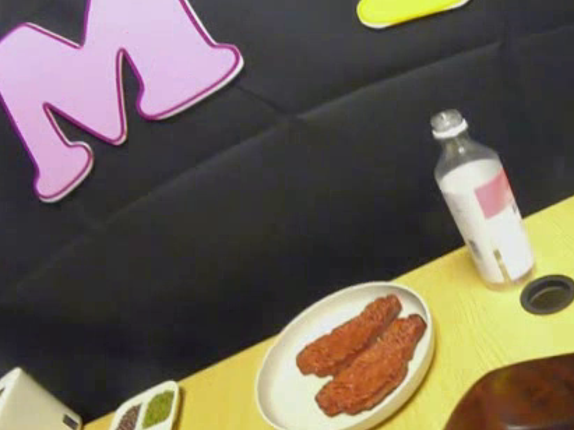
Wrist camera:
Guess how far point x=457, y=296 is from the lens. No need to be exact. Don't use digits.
Seventeen inches.

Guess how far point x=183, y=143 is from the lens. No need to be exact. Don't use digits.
Twenty-three inches.

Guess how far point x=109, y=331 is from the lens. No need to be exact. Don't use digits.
Twenty-seven inches.

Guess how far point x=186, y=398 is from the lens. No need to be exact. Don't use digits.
Twenty-two inches.

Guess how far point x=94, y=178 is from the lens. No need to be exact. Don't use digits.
Twenty-four inches.

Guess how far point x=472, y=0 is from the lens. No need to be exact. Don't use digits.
Twenty-one inches.

